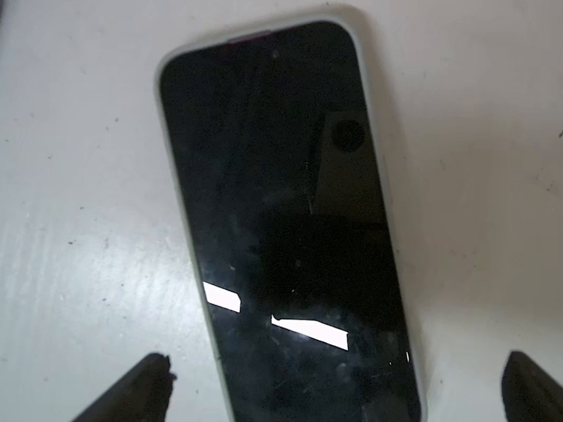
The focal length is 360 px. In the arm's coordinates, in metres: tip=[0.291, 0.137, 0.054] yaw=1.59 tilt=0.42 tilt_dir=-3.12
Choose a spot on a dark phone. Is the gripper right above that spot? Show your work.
Dark phone: pixel (263, 97)
Where the gripper would land: (330, 312)
Error right in the picture ≈ -0.024 m
Error up in the picture ≈ 0.073 m
Picture right, in the arm's axes = (cos(yaw), sin(yaw)) = (cos(1.59), sin(1.59)) = (-0.019, 1.000)
Picture up, in the arm's axes = (-sin(yaw), cos(yaw)) = (-1.000, -0.019)
Move = error right · picture right + error up · picture up = -0.024 · (-0.019, 1.000) + 0.073 · (-1.000, -0.019) = (-0.073, -0.025) m
Goal = tip + move = (0.291, 0.137) + (-0.073, -0.025) = (0.218, 0.112) m
Distance to move = √((-0.073)² + (-0.025)²) = 0.077 m
Lined up (within 0.02 m)? 0.077 ≥ 0.02, so no
